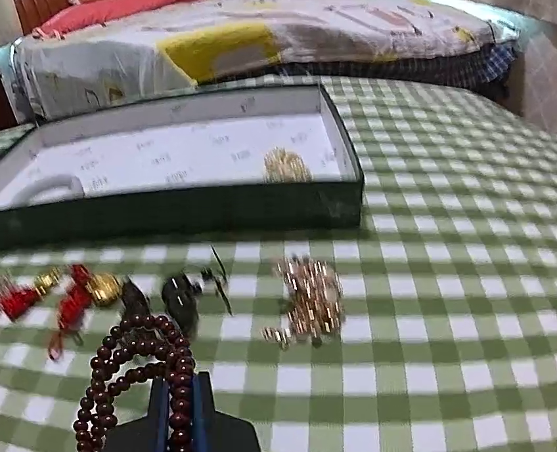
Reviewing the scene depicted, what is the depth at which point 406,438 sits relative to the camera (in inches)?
5.32

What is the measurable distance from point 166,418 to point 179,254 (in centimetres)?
15.7

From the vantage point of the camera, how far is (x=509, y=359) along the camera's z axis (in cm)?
16.3

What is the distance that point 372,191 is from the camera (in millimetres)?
284

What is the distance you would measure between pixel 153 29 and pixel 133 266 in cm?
72.5

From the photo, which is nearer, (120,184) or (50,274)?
(50,274)

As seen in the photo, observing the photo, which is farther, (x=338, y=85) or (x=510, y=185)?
(x=338, y=85)

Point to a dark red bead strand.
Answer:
[124,365]

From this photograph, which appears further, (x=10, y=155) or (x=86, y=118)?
(x=86, y=118)

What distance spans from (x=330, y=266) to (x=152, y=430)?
0.155 metres

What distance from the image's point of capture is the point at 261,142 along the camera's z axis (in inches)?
14.09

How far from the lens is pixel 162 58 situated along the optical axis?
0.572 meters

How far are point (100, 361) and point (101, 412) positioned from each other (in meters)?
0.019

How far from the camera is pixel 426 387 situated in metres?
0.154

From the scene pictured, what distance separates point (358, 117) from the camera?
0.401 metres

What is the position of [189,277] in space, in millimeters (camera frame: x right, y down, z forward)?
(-49, 28, 216)

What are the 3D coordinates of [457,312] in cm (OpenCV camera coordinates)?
(9.3, 3.9, 18.8)

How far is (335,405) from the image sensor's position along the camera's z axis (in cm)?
15.0
